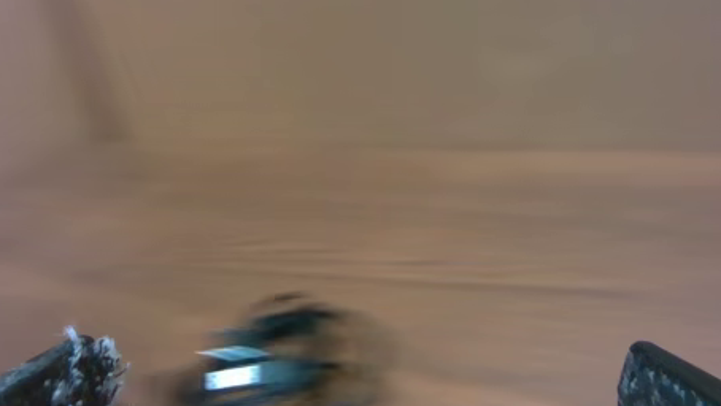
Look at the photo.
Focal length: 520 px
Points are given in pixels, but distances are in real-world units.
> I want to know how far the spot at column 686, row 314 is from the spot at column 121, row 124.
The distance is about 91.5 centimetres.
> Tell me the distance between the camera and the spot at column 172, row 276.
Approximately 50.1 centimetres.
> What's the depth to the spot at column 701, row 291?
Its depth is about 37.4 centimetres.
